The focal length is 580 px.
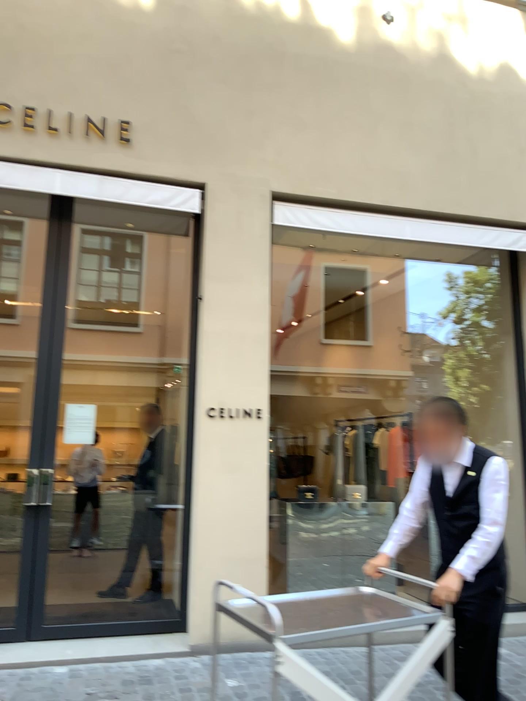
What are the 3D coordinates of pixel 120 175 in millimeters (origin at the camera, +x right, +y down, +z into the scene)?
(-1101, -1329, 4473)

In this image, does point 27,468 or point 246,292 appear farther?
point 246,292

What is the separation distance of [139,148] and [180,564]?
10.7 ft

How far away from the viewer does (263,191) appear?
16.0ft

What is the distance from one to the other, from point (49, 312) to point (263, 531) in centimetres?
234

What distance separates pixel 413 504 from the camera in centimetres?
292

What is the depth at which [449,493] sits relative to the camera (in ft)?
9.05

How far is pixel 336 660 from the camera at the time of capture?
12.9ft

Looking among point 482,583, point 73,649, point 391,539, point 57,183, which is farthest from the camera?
point 57,183

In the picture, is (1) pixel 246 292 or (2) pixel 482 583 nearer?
(2) pixel 482 583

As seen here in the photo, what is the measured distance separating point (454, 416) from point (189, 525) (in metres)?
2.31

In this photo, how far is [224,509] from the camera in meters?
4.32

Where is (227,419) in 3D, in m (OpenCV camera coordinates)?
(-0.28, 0.54, 4.43)

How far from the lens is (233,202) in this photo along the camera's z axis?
4766mm

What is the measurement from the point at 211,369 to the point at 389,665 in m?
2.37

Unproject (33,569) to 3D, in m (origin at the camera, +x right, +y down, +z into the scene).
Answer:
(-1.63, 1.56, 4.12)

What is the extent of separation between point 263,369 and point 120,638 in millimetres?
2185

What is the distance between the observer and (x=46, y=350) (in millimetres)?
4395

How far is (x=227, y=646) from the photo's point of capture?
4094 mm

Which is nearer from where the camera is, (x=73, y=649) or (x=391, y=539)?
(x=391, y=539)

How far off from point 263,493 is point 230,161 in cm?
273

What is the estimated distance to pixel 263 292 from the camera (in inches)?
184

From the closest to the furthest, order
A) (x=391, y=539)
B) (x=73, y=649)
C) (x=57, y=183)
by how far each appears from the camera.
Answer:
(x=391, y=539) < (x=73, y=649) < (x=57, y=183)
